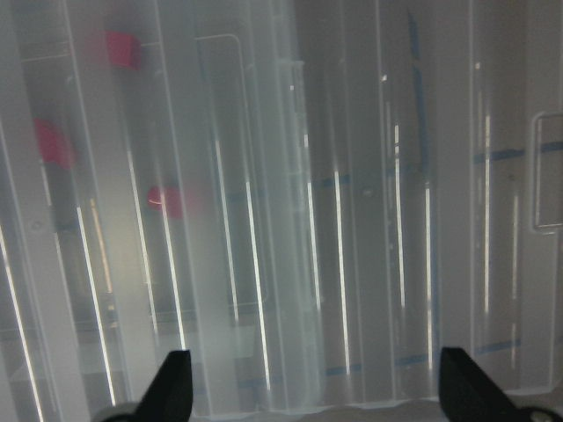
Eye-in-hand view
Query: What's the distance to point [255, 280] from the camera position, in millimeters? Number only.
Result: 299
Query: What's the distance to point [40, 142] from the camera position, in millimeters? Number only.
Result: 278
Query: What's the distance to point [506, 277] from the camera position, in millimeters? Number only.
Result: 300
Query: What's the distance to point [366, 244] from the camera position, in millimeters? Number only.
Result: 295
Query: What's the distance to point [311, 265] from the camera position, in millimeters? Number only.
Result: 298
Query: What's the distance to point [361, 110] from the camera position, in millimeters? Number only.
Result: 278
